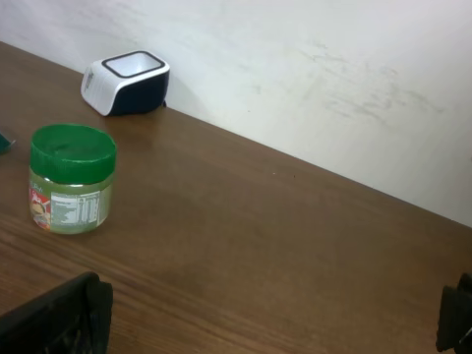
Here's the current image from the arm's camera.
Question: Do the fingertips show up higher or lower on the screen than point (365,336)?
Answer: Higher.

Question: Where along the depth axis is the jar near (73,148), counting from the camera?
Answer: 26.7 cm.

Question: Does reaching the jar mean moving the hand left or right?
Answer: Left.

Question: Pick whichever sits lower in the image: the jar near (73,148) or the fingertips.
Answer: The fingertips.

